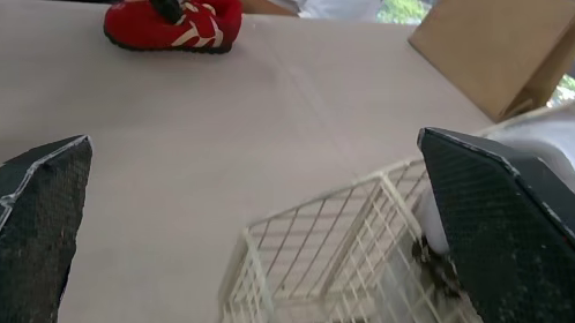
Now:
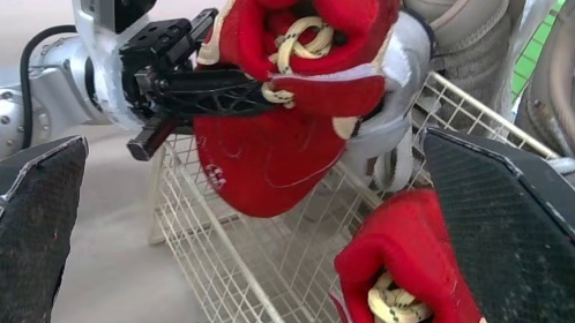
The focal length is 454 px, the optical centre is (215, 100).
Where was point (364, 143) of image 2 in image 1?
out of view
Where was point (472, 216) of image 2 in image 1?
on the gripper
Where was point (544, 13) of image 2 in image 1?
out of view
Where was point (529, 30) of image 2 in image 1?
out of view
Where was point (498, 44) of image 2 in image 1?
out of view
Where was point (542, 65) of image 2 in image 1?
out of view
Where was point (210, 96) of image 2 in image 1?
moved
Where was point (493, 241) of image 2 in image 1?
on the gripper
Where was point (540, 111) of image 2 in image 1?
out of view
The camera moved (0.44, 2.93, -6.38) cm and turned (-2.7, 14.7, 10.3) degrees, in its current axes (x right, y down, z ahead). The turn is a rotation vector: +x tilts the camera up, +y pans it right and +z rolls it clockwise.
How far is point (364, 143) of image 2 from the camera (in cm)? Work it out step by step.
Same point in image 1: out of view, so can't triangulate
Depth by eye ≈ 24.9 cm
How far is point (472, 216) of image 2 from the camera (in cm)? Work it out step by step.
Same point in image 1: it moves with the camera, so can't triangulate
Depth by eye ≈ 8.3 cm
